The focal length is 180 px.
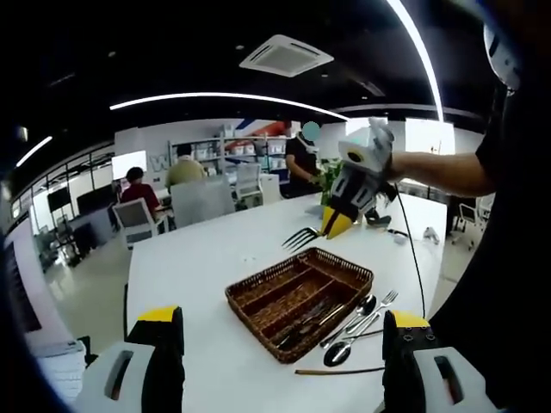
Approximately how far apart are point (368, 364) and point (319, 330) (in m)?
0.136

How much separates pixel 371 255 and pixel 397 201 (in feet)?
3.427

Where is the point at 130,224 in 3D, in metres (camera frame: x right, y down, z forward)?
(-1.709, 0.015, 1.456)

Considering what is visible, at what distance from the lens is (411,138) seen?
3871 mm

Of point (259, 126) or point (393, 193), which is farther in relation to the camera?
point (259, 126)

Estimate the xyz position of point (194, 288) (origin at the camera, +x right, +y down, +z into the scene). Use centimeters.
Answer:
(-29.6, 21.0, 50.7)

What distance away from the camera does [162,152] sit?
4.242 m

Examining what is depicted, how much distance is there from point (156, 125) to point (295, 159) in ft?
16.605

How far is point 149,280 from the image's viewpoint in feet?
1.707

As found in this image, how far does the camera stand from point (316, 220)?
3.381 feet

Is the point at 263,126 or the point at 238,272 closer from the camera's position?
the point at 238,272

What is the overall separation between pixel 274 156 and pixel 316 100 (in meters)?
2.299

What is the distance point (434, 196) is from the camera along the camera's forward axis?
2.351 metres

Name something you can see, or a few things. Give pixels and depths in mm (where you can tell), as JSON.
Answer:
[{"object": "fork", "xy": [299, 238]}, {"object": "brown wicker basket", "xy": [340, 268], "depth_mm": 568}, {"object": "white table", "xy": [207, 259], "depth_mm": 675}]

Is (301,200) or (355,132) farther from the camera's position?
(301,200)

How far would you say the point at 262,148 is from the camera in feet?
12.890

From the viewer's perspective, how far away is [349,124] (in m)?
5.172

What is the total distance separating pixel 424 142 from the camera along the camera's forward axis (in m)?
3.574
